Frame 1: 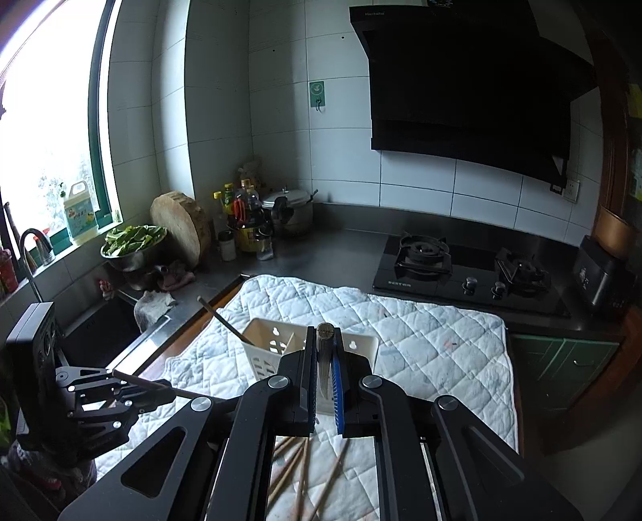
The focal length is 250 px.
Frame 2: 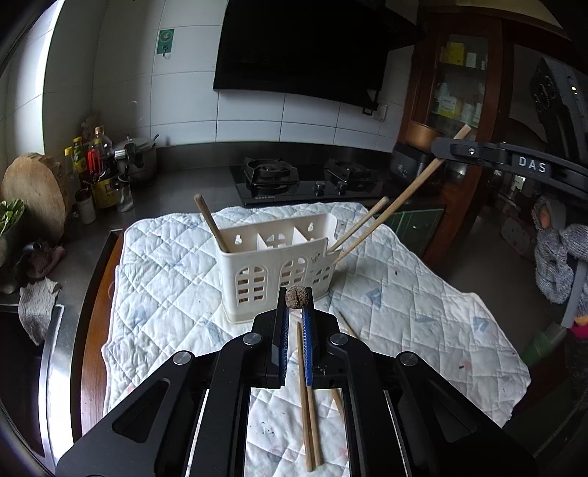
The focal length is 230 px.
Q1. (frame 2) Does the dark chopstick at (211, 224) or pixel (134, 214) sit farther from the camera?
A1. Pixel (134, 214).

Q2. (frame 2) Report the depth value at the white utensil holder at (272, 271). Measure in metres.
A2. 0.297 meters.

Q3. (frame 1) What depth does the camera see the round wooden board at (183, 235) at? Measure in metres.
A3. 0.768 meters.

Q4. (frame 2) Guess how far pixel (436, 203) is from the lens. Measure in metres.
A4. 1.068 meters.

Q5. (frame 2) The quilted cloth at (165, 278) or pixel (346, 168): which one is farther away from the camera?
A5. Pixel (346, 168).

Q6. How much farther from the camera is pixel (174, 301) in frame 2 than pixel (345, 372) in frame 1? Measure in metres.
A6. 0.257 meters.

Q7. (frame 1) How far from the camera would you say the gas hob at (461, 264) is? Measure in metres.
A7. 0.834 meters.

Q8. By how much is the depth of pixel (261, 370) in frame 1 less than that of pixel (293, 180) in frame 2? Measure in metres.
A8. 0.545 meters.

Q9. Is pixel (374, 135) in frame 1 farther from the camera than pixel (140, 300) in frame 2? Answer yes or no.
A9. Yes.

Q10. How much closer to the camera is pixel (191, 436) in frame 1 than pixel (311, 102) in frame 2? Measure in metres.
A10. 0.979 meters.

